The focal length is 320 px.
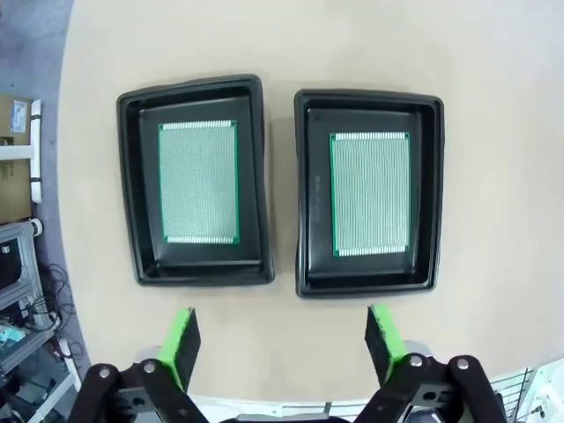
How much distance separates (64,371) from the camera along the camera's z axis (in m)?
1.382

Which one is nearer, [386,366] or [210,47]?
[386,366]

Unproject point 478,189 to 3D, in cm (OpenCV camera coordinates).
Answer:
(21.1, -2.7, 29.6)

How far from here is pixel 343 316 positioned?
325 mm

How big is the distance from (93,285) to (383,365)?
1.135ft

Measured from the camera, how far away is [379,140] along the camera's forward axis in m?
0.289

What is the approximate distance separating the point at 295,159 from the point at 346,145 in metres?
0.050

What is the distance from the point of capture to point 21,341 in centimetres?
101.6

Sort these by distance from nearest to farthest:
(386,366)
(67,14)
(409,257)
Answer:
(386,366), (409,257), (67,14)

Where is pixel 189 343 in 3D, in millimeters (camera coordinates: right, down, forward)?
(-41, 57, 129)

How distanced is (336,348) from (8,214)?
4.752ft

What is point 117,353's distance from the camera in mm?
345

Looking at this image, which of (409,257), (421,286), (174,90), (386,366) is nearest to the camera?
(386,366)

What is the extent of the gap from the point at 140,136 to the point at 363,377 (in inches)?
14.47

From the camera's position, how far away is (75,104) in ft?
0.949

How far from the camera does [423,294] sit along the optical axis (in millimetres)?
319

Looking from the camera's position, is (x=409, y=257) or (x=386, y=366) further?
(x=409, y=257)

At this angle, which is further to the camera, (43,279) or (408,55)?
(43,279)

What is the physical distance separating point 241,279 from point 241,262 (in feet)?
0.087

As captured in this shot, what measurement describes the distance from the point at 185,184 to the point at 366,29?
237 millimetres

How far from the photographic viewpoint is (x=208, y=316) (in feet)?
1.080

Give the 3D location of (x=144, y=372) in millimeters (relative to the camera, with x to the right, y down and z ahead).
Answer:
(-50, 57, 98)

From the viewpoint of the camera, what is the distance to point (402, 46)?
272mm
